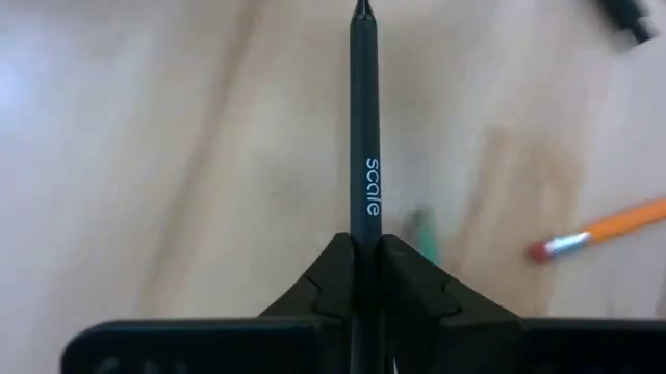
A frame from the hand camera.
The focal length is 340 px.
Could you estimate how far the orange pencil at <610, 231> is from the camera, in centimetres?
It's roughly 13.1 cm from the lens.
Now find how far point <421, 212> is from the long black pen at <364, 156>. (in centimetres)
They're about 4.2 cm apart.
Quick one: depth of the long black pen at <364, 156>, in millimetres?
The long black pen at <364, 156> sits about 99 mm away.
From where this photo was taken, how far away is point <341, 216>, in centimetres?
Its depth is about 12.5 cm.
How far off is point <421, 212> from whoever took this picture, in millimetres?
127 mm, roughly.
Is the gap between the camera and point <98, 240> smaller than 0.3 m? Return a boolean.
true
